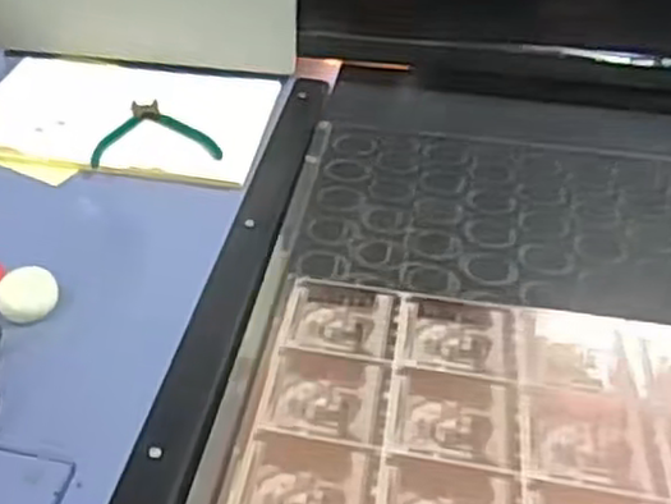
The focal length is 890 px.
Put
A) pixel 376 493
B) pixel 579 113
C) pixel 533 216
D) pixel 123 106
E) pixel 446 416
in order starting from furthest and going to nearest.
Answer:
pixel 579 113
pixel 123 106
pixel 533 216
pixel 446 416
pixel 376 493

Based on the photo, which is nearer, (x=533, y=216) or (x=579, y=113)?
(x=533, y=216)

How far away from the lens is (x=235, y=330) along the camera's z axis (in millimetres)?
657

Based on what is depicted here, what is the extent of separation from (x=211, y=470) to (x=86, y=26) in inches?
24.81

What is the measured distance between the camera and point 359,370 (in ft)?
2.075

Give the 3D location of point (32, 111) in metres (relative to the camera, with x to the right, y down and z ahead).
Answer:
(-0.318, -0.148, 0.902)

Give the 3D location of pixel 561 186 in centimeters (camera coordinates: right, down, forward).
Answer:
(20.7, -6.1, 86.3)

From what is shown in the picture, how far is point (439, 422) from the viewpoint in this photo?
0.596 meters

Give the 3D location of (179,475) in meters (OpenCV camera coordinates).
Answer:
(-0.096, 0.138, 0.540)

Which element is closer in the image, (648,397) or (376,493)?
(376,493)

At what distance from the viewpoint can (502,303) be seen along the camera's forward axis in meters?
0.708

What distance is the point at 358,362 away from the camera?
0.639m

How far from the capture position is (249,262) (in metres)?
0.729

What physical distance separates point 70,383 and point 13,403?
42 millimetres

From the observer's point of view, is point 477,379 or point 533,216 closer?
point 477,379

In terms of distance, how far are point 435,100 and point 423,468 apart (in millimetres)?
570

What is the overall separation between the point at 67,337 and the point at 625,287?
0.433 meters

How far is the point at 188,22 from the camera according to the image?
3.299ft

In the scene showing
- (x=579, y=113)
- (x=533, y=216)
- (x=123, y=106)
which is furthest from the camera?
(x=579, y=113)

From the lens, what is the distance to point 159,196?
31.71 inches

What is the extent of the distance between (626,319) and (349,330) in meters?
0.205

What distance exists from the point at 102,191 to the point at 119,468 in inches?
13.56

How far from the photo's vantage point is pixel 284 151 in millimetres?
879
